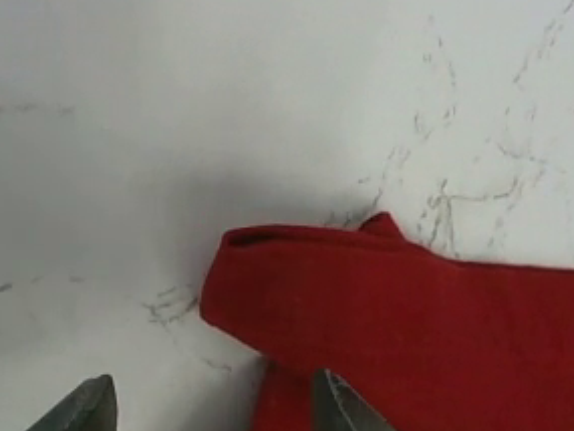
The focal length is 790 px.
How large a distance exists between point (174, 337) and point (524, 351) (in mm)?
100

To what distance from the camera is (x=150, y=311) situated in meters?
0.167

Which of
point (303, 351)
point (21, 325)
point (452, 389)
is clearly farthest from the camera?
point (452, 389)

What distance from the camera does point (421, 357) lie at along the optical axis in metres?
0.196

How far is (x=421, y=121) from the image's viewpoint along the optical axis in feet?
0.658

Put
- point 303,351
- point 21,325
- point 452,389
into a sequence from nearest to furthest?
point 21,325
point 303,351
point 452,389

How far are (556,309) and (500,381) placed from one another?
0.085ft

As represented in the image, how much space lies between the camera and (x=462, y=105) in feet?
0.678

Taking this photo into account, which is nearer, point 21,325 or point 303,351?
point 21,325

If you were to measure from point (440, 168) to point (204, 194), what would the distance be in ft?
0.213

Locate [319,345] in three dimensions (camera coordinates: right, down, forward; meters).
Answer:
(0.007, 0.030, 0.180)

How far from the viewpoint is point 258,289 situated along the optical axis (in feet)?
0.565

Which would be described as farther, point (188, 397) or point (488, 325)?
point (488, 325)

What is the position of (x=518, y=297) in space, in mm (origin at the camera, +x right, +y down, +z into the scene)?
(61, 22, 214)

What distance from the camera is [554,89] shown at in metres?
0.222

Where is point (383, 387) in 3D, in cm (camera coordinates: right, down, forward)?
(2.3, 4.2, 19.1)

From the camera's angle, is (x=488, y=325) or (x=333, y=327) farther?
(x=488, y=325)

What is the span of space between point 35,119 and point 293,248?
60mm

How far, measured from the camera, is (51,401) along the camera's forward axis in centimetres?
15.8

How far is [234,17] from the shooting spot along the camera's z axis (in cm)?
17.4

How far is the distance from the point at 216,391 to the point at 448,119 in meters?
0.089

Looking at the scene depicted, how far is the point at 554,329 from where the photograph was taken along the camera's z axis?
22.1 cm

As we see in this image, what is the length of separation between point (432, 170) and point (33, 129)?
0.099m
